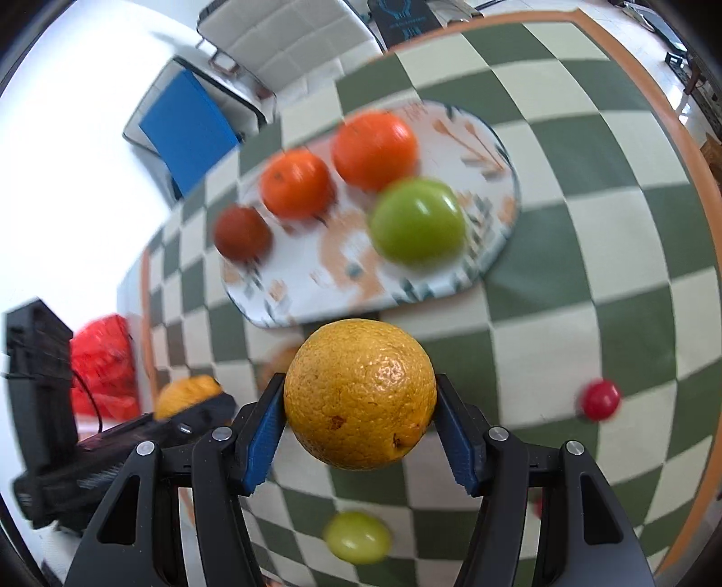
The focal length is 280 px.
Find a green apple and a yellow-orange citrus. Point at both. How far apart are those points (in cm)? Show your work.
Green apple: pixel (418, 226), depth ~ 14.8 cm
Yellow-orange citrus: pixel (360, 394), depth ~ 8.1 cm
Difference in the image plane ~ 7.8 cm
Depth difference = 14.8 - 8.1 = 6.7 cm
Distance = sqrt(difference in the image plane**2 + depth difference**2) = sqrt(7.8**2 + 6.7**2) = 10.3 cm
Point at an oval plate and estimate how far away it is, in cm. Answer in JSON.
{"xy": [492, 253], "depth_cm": 15.2}
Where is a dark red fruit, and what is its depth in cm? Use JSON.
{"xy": [242, 233], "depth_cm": 22.6}
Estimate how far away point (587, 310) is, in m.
0.144
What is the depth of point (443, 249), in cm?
15.1
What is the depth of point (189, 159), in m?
0.720
